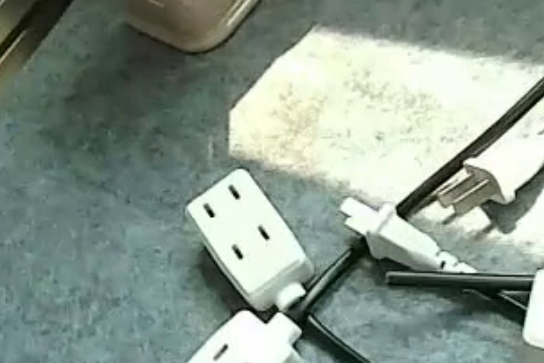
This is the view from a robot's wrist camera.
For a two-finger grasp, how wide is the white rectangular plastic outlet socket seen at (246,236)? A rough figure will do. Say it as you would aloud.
one inch
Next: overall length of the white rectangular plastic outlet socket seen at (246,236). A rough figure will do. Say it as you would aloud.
two inches
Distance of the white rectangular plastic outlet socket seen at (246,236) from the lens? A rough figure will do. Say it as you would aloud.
twelve inches
